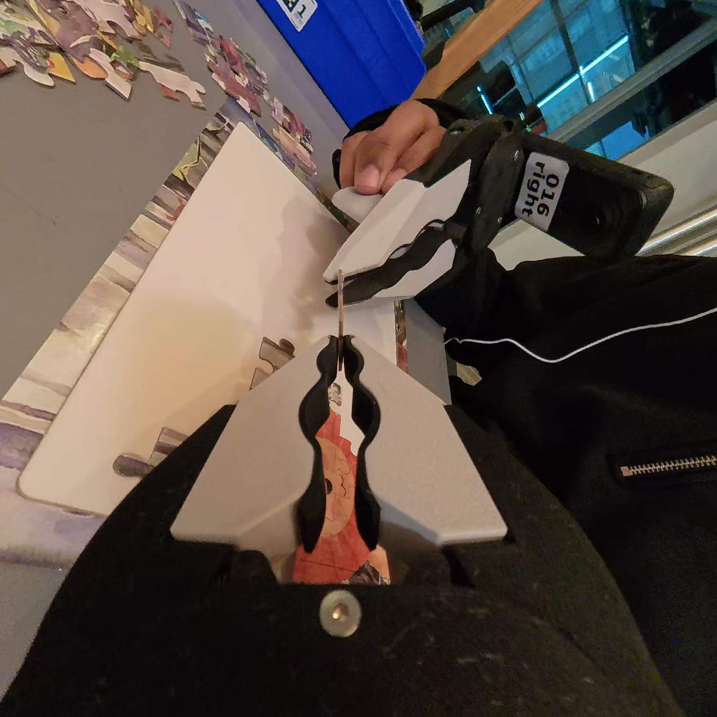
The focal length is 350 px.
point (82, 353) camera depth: 12 cm
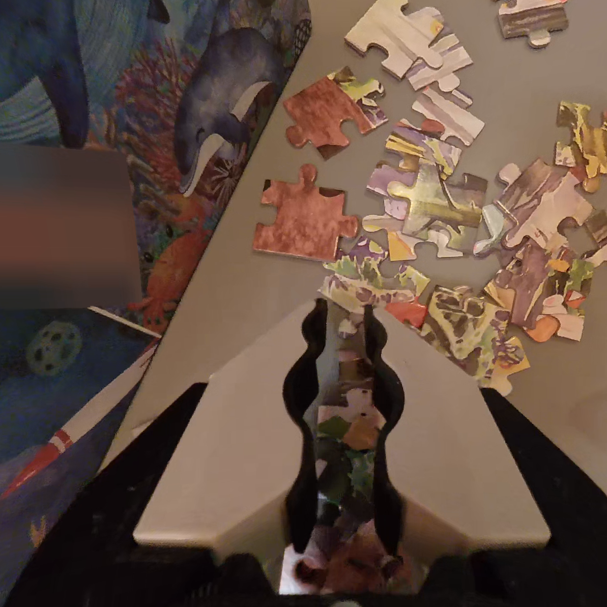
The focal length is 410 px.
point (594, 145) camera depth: 18 cm
